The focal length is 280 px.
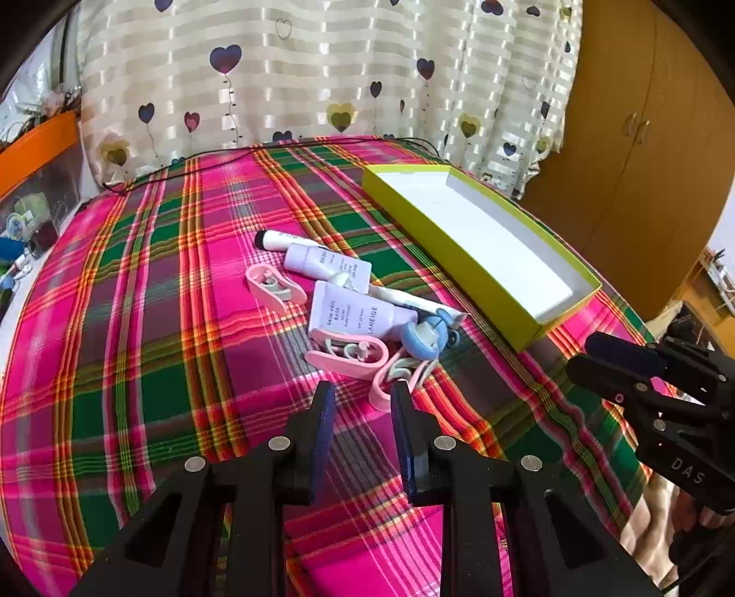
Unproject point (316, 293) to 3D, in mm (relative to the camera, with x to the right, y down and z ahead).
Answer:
(-32, -15, 185)

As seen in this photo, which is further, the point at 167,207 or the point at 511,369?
the point at 167,207

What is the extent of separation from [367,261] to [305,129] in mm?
484

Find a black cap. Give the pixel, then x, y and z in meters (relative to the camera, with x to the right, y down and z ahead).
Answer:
(260,239), at (-0.094, -0.068, 0.235)

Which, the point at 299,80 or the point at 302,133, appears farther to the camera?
the point at 302,133

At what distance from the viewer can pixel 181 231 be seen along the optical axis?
0.26m

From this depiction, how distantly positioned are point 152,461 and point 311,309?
145mm

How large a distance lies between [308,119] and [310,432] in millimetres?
647

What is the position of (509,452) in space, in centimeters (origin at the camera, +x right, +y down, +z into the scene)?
(8.9, 8.4, 14.5)

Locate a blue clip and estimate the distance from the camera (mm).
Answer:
[425,337], 156 mm

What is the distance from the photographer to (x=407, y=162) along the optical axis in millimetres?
463

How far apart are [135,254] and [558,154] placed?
1242 mm

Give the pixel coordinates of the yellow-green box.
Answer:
(464,261)

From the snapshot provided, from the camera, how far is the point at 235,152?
1.455ft

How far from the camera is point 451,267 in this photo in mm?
241

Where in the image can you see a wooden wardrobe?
[643,137]

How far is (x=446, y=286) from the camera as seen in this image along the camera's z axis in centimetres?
23.8

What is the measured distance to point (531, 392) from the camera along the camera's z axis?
0.573 feet

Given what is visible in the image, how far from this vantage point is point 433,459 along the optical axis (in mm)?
76

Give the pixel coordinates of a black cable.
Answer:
[183, 172]

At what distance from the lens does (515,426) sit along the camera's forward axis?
0.16 m

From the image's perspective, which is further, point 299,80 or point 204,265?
point 299,80
